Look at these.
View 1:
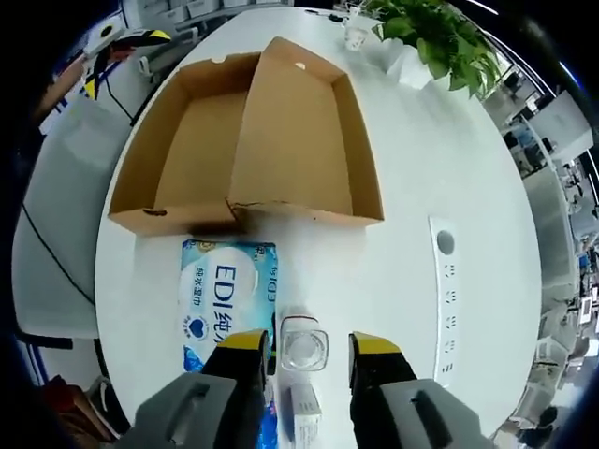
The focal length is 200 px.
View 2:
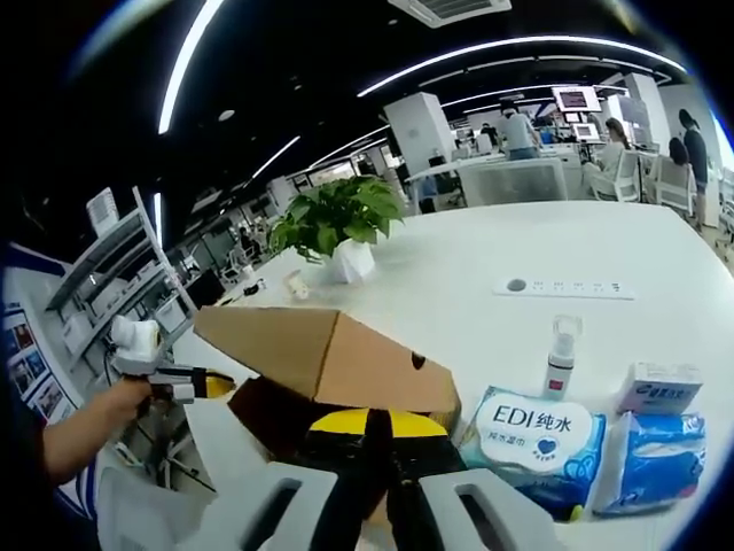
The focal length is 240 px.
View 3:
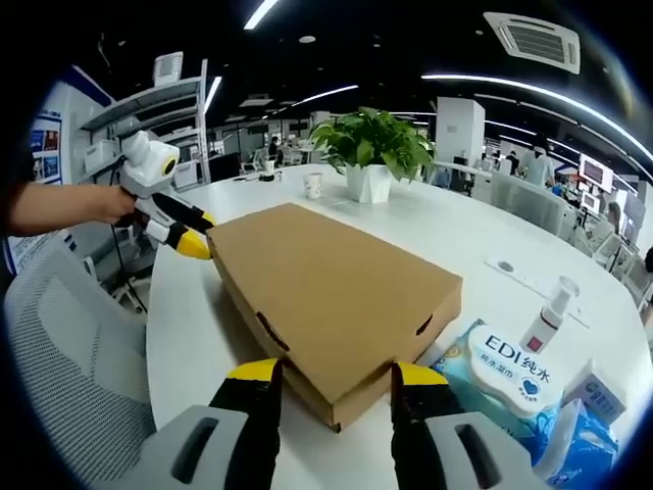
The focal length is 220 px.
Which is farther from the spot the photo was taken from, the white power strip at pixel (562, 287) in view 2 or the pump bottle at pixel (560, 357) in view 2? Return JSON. {"estimate": "white power strip"}
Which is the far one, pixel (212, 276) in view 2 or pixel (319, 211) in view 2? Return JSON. {"estimate": "pixel (212, 276) in view 2"}
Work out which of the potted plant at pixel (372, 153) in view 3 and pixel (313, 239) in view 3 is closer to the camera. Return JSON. {"estimate": "pixel (313, 239) in view 3"}
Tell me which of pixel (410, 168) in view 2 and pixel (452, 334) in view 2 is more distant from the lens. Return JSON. {"estimate": "pixel (410, 168) in view 2"}
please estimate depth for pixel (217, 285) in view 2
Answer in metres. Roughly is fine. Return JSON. {"estimate_m": 2.23}
